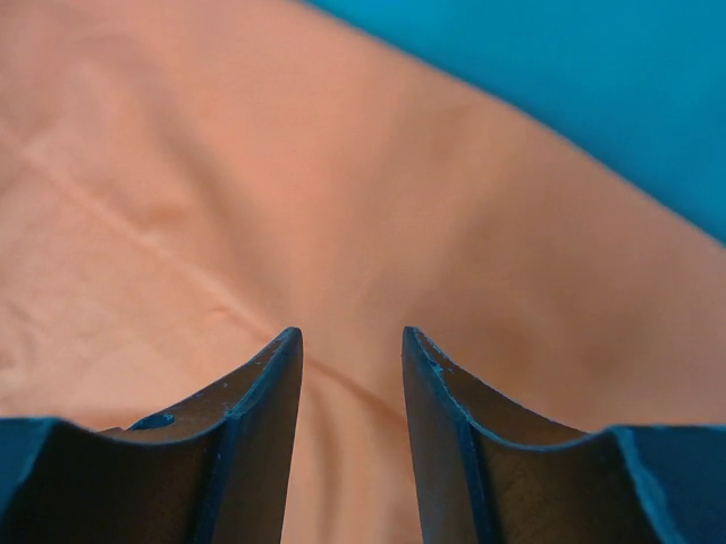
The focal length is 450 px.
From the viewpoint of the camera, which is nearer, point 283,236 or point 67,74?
point 283,236

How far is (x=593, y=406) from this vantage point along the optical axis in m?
0.17

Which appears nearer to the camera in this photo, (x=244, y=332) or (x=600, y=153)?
(x=600, y=153)

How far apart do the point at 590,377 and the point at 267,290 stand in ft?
0.47

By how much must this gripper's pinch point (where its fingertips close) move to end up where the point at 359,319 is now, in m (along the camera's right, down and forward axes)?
(0.002, -0.001, 0.048)

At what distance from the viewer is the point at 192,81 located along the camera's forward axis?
211mm

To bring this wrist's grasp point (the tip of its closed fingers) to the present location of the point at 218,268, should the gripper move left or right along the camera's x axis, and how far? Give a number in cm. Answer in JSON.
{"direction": "left", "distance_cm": 6.8}

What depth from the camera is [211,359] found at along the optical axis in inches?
9.03

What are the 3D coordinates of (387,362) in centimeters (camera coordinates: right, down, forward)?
(1.1, 3.8, 19.5)

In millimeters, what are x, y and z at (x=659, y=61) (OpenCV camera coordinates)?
(96, -69, 142)

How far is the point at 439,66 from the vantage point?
16.8 centimetres

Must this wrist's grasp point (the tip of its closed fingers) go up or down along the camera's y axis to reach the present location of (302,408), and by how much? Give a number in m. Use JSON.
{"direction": "down", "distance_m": 0.044}

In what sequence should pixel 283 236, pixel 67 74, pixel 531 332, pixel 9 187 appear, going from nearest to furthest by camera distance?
pixel 531 332 < pixel 283 236 < pixel 67 74 < pixel 9 187

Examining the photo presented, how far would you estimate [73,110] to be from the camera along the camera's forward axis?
0.24 m

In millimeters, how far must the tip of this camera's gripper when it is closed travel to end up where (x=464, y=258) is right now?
59

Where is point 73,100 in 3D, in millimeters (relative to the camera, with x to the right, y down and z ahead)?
(-159, -96, 240)

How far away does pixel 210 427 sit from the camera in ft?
0.23

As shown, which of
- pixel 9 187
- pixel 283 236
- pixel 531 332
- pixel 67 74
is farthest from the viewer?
pixel 9 187

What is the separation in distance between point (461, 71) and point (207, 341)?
0.17 metres

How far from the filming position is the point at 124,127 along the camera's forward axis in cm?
22.9

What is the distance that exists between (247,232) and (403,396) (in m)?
0.10

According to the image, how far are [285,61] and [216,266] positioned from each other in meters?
0.10

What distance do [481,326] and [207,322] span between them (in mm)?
137

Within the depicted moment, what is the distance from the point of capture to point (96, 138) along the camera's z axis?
0.24 m

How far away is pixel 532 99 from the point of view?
0.16 m

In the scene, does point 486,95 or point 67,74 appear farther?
point 67,74

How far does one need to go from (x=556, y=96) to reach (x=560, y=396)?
0.11 meters
